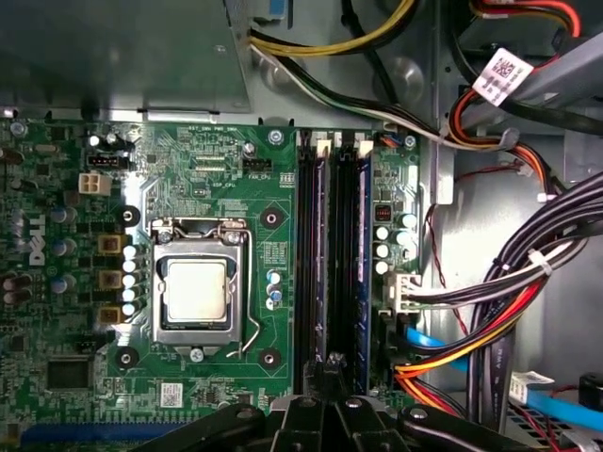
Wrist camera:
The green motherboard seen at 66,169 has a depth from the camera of 7.6 inches.
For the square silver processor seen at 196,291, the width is 1.2 inches.
